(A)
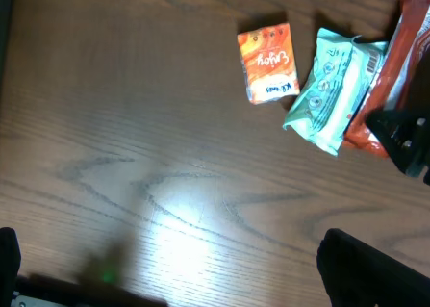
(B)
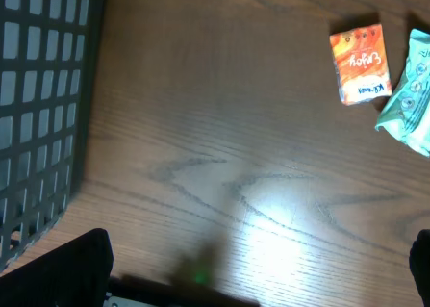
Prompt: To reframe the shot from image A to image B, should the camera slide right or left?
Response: left

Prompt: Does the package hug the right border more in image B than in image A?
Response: yes

